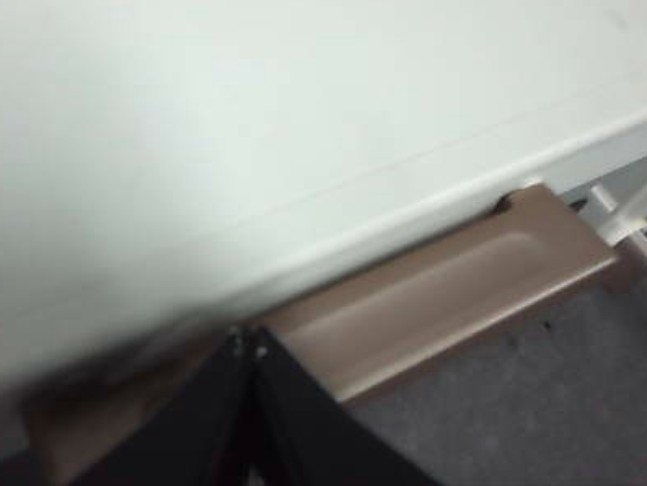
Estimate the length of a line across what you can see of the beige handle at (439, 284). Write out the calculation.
Real size ≈ 2.3 cm
Edge pixels: (421, 248), (467, 340)
Apparent size = √((467 − 421)² + (340 − 248)²) = 103 px
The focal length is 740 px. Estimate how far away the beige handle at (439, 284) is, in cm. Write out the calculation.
Distance = focal length × real size / apparent size = 740 × 2.3 / 103 = 16.5 cm
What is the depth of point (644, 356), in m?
0.381
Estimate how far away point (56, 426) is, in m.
0.136
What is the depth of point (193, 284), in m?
0.145
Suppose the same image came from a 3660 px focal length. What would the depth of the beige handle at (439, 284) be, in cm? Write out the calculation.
Distance = focal length × real size / apparent size = 3660 × 2.3 / 103 = 81.7 cm
